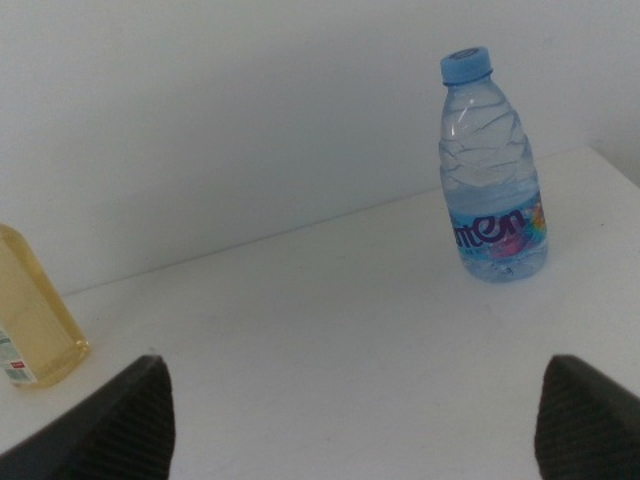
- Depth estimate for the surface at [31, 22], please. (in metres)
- 0.563 metres
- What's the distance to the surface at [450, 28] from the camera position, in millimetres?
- 550 millimetres
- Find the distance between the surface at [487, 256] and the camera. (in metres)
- 0.428 metres
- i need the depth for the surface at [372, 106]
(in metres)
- 0.589 metres
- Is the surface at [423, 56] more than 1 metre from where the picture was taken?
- no
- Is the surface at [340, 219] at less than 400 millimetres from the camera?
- no
